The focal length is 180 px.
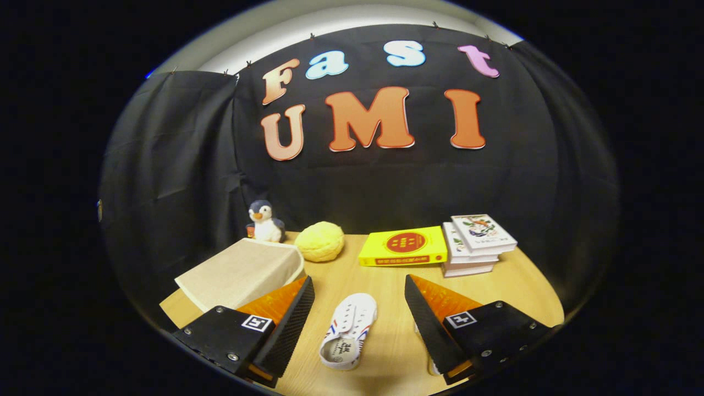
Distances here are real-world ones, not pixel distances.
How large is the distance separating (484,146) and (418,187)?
34.9cm

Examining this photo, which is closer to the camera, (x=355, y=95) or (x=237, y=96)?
(x=355, y=95)

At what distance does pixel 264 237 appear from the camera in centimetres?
57.1

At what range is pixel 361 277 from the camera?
44.6 cm

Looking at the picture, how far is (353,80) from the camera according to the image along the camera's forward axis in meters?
0.603

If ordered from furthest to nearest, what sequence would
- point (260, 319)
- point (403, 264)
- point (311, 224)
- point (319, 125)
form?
point (311, 224) > point (319, 125) > point (403, 264) > point (260, 319)

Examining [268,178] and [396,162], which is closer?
[396,162]

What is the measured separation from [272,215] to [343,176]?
1.120 ft

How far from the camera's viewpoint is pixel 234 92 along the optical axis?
2.501 ft

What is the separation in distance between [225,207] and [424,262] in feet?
3.399

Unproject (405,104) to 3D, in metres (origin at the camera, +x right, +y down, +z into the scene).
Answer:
(0.189, -0.453, 0.588)

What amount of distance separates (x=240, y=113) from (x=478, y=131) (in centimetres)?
127.5

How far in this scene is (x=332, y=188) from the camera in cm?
77.6

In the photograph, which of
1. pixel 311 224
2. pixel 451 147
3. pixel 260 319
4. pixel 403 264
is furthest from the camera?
pixel 311 224

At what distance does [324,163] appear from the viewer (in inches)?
29.67

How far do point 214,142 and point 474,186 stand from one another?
139.1 centimetres

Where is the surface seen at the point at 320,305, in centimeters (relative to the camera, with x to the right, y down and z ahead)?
(-8.5, 26.5, 35.0)

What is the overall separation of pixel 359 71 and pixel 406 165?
53.5 centimetres

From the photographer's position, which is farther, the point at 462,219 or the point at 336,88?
the point at 336,88

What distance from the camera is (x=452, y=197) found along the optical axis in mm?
653

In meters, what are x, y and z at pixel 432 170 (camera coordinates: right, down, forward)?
(0.289, -0.153, 0.647)

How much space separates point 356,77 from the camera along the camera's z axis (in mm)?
597

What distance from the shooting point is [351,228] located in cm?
80.5
